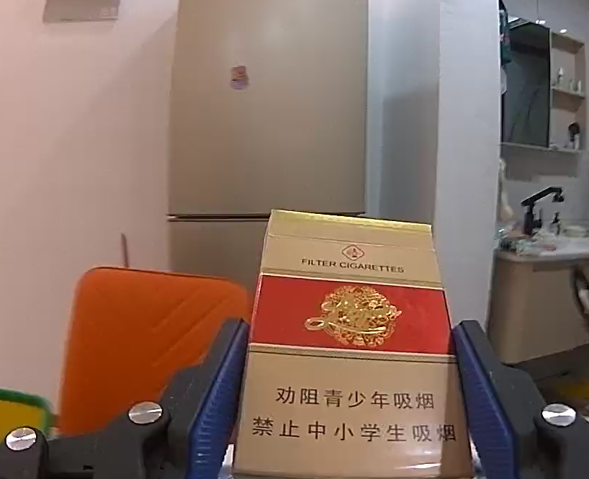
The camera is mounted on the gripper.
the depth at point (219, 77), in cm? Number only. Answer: 105.8
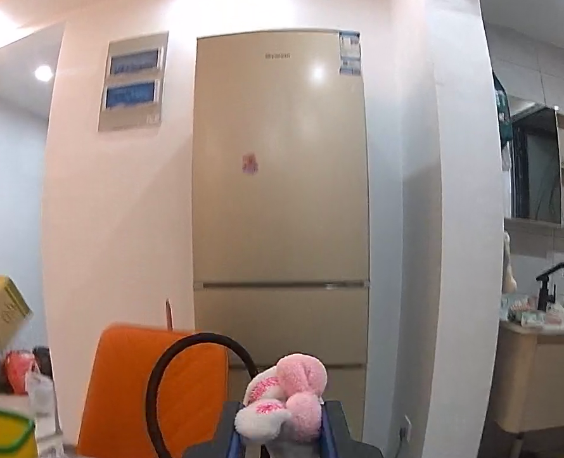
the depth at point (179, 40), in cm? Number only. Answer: 170.3
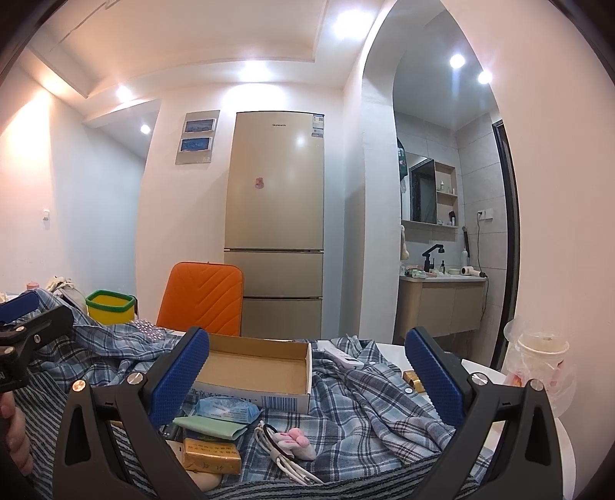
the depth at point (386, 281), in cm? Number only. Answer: 136.2
